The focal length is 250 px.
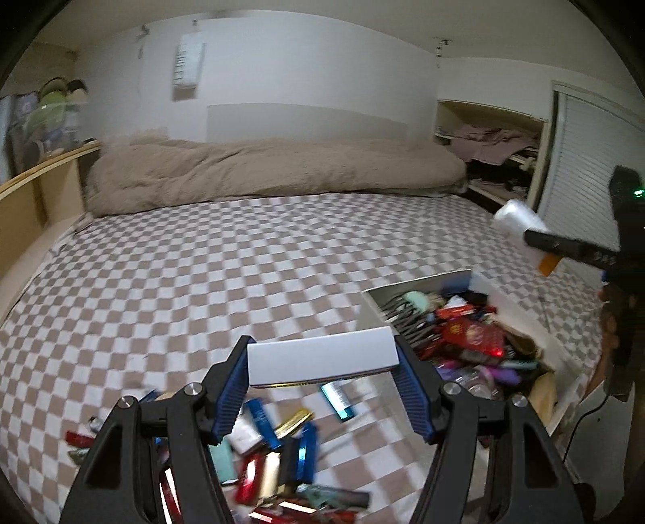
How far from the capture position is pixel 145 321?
0.380m

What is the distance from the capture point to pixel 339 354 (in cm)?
10.2

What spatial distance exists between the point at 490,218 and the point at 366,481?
48.85 inches

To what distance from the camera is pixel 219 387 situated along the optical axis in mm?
79

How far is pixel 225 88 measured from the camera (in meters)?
0.867

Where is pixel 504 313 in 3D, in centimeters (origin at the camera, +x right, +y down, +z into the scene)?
(33.3, 6.7, 35.4)

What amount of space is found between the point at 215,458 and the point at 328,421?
0.496 ft

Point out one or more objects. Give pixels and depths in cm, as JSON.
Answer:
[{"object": "flat white box", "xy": [321, 361], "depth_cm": 10.0}, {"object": "white container", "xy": [464, 278], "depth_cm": 42.0}, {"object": "rolled beige duvet", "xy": [274, 169], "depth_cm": 93.7}]

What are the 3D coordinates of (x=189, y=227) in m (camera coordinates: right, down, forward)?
(-0.416, -0.159, 0.703)

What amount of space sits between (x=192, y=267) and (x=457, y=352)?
554 mm

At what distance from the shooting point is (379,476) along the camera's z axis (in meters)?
0.213

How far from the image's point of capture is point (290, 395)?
0.310 metres

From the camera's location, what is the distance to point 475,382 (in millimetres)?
218

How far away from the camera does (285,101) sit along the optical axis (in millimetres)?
1009

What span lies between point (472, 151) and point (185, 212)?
1480 mm

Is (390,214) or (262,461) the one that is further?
(390,214)

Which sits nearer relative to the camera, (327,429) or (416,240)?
(327,429)
